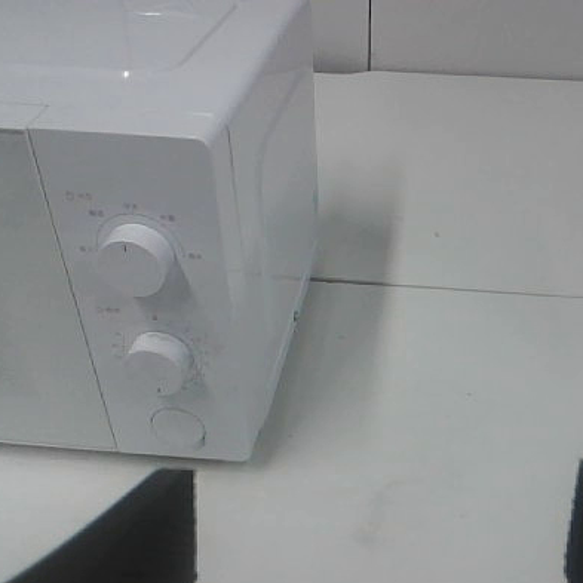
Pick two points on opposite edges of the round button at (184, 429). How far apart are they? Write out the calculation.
True size ~ 3.6 cm
Opposite edges: (151, 419), (203, 436)
Apparent size = sqrt((203 - 151)**2 + (436 - 419)**2) = 55 px
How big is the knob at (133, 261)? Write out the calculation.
True size ~ 4.0 cm
Opposite edges: (116, 288), (155, 230)
Apparent size = sqrt((155 - 116)**2 + (288 - 230)**2) = 70 px
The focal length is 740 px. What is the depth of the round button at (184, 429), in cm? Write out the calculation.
Distance from the camera = focal length * true size / apparent size = 740 * 3.6 / 55 = 48.4 cm
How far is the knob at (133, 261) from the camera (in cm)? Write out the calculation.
Distance from the camera = focal length * true size / apparent size = 740 * 4.0 / 70 = 42.3 cm
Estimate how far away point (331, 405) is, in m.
0.585
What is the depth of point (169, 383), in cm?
45.3
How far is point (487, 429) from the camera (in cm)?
57.0
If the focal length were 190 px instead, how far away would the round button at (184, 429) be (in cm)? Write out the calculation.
Distance from the camera = focal length * true size / apparent size = 190 * 3.6 / 55 = 12.4 cm
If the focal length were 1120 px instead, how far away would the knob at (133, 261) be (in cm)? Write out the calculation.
Distance from the camera = focal length * true size / apparent size = 1120 * 4.0 / 70 = 64.0 cm
